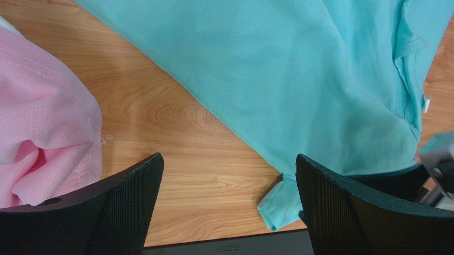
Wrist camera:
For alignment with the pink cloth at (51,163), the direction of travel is left.
